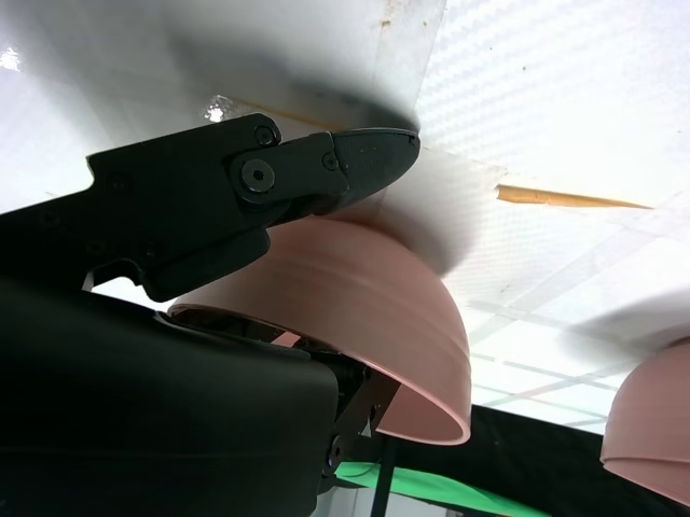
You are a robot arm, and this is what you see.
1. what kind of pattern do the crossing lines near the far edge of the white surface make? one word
grid
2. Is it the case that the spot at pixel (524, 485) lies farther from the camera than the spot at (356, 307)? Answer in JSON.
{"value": true}
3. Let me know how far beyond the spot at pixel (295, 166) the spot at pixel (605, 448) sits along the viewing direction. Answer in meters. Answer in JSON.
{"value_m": 0.116}
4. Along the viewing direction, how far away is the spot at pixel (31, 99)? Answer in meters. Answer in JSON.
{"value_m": 0.138}
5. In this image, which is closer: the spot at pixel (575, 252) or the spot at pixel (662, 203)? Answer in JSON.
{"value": "spot at pixel (662, 203)"}
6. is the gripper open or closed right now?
it's partly open, with the bowl's wall between its fingers.
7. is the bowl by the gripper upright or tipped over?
tipped over on its side
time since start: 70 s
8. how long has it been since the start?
70 seconds
